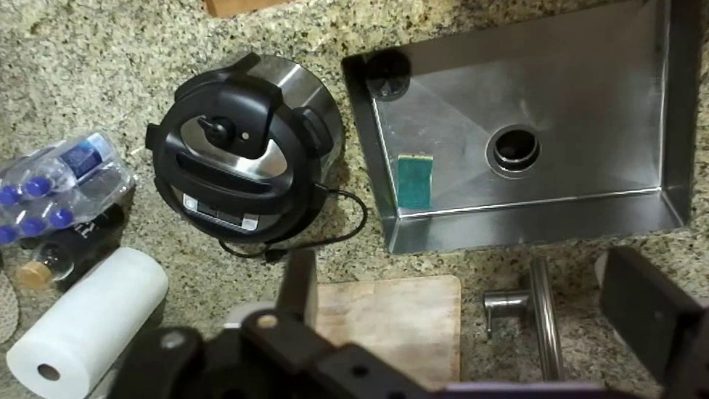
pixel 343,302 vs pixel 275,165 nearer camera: pixel 275,165
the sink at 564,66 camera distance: 94.4 cm
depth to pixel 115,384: 9.1 cm
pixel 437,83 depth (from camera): 100.1 cm
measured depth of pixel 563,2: 75.3 cm
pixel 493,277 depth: 100.3 cm
